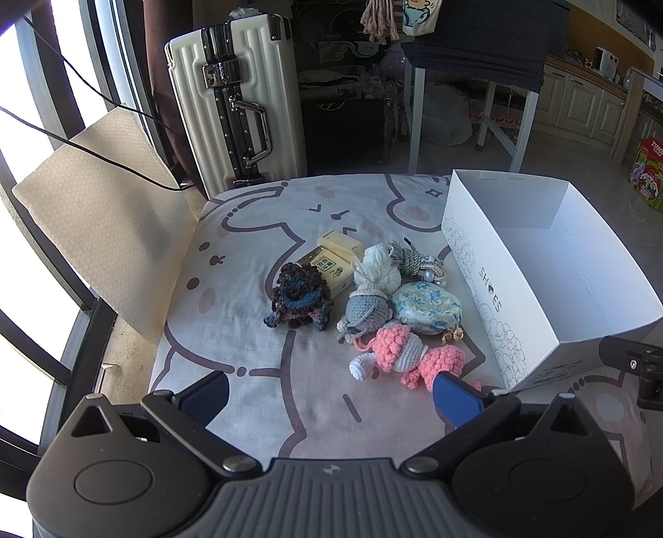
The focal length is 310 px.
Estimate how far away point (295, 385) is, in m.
0.351
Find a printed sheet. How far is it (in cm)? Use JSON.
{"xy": [249, 352], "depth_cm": 38.4}
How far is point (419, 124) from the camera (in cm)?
74.1
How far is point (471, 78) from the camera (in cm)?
102.5
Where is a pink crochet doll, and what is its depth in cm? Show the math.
Position in the image: (408, 358)
Edge pixels: (403, 384), (412, 332)
Span in pixels = √((412 − 403)² + (384 − 332)²) = 53 px
Real span ≈ 6.0 cm
Depth = focal length × real span ÷ span in pixels = 310 × 6.0 ÷ 53 = 35.1 cm
